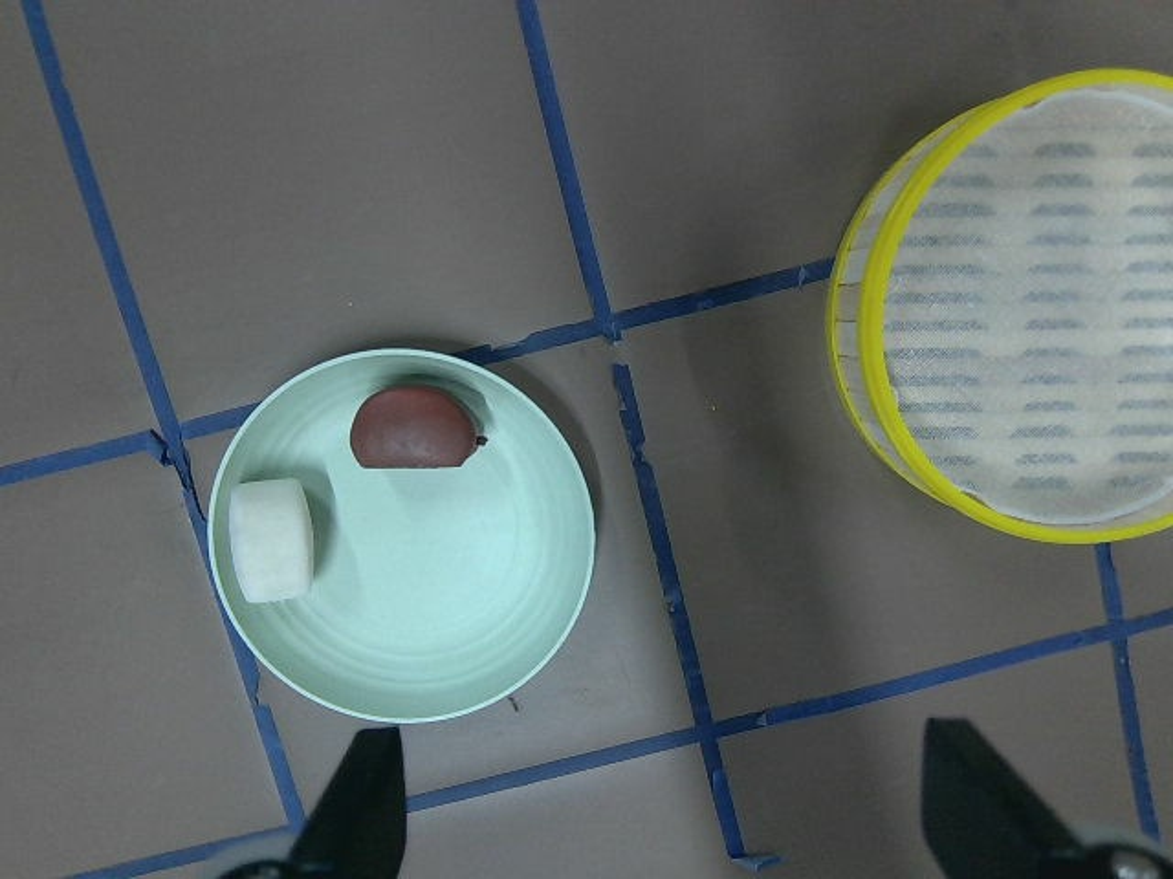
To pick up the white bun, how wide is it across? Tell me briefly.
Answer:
Best guess: 4.2 centimeters.
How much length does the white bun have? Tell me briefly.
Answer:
Approximately 6.3 centimeters.
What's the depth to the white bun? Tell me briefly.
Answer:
About 42.9 centimeters from the camera.
